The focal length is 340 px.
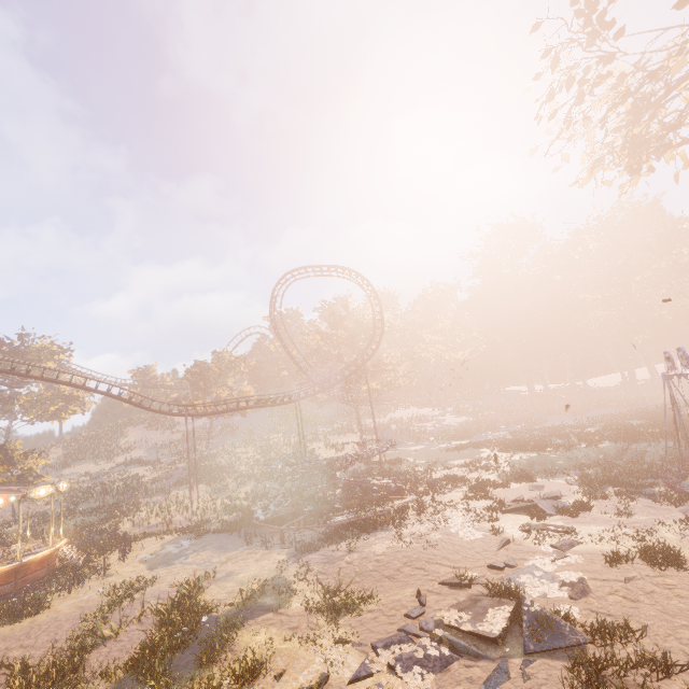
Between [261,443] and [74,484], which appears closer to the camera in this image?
[74,484]

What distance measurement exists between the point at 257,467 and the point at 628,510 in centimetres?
3845

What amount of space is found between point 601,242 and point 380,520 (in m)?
71.2

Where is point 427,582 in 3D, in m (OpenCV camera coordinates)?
(3.19, 9.11, 13.16)

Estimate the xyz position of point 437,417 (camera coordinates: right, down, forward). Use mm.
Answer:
(17207, 13427, 63656)

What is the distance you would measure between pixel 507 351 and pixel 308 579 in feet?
246

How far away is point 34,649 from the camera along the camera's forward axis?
40.7ft

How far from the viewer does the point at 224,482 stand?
3919cm

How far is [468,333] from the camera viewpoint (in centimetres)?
7319

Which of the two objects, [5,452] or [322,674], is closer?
[322,674]

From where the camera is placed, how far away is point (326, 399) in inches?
1923

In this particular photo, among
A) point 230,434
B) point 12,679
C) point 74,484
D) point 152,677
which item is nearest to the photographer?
point 152,677

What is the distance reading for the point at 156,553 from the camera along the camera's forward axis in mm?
21453

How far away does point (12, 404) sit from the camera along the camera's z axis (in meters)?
43.4

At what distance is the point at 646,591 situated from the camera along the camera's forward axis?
10609mm

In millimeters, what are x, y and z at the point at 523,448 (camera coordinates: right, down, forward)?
(16894, 9791, 32469)

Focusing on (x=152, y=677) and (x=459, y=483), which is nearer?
(x=152, y=677)

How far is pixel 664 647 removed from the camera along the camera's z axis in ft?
27.6

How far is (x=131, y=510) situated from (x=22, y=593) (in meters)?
16.0

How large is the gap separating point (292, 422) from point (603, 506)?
188 ft

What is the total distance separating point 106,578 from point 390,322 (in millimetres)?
42226

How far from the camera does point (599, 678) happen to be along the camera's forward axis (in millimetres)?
7547

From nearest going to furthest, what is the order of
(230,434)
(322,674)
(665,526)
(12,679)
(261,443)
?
(322,674), (12,679), (665,526), (261,443), (230,434)
